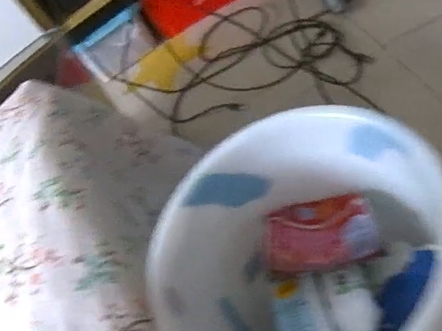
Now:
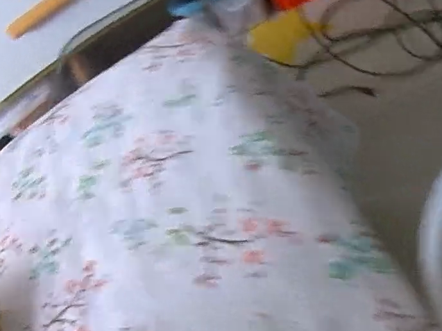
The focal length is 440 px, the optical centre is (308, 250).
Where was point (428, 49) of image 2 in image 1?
[291, 59]
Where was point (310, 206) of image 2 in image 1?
[72, 234]
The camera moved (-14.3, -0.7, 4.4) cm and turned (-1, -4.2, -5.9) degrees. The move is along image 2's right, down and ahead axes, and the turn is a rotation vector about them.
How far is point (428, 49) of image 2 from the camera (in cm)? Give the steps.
Same point in image 1: (291, 59)
Lens distortion: too large to triangulate
Estimated depth ≈ 65.1 cm
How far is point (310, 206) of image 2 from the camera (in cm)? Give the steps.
Same point in image 1: (72, 234)
Lens distortion: too large to triangulate
Estimated depth ≈ 24.3 cm
